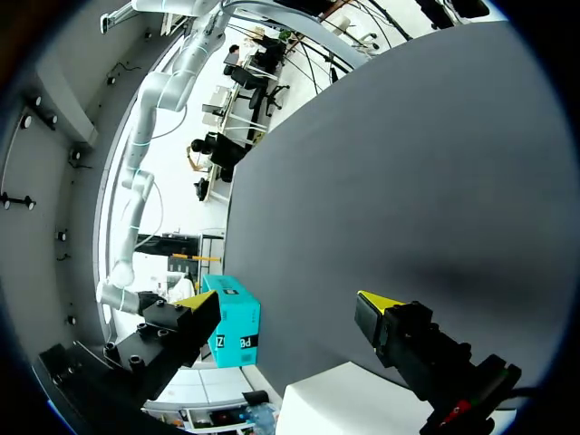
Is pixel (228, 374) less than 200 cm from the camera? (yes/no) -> No
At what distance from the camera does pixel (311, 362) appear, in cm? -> It's 36.6 cm away.
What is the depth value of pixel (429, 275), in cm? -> 20.7 cm.
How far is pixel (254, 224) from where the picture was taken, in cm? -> 77.4 cm.
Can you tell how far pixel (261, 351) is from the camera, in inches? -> Somewhere near 22.8 in.
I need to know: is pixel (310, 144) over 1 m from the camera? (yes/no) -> No
